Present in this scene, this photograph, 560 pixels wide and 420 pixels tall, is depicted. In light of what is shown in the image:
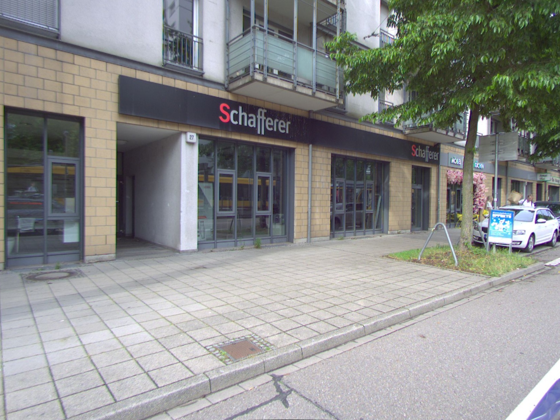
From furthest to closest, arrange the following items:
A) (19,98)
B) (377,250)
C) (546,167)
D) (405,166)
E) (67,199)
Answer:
(546,167) > (405,166) > (377,250) > (67,199) > (19,98)

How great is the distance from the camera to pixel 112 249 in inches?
366

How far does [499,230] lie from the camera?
938cm

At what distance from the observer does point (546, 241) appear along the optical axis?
39.3ft

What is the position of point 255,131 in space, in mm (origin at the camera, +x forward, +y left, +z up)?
(9820, 688, 2152)

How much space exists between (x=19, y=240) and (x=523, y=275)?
11839 mm

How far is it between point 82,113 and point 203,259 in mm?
3886

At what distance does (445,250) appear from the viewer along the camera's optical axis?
9292 mm

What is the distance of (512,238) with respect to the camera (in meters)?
10.9

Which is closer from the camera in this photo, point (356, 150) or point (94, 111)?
point (94, 111)

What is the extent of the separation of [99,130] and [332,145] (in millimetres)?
7191

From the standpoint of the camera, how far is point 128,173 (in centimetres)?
1226

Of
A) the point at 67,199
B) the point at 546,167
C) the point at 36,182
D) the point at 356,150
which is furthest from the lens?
the point at 546,167

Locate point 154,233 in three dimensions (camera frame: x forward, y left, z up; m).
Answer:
(10.38, 3.69, -0.66)

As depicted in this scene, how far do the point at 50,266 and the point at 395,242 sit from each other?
962 centimetres

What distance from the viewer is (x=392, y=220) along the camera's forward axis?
14494mm

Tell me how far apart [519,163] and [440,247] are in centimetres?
1868

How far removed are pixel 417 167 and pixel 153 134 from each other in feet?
39.9

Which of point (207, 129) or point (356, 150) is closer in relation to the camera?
point (207, 129)

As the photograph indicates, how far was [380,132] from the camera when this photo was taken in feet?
45.3

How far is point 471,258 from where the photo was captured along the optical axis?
328 inches

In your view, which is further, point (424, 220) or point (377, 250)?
point (424, 220)

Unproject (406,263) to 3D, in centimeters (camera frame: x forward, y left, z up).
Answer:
(803, -295, -119)
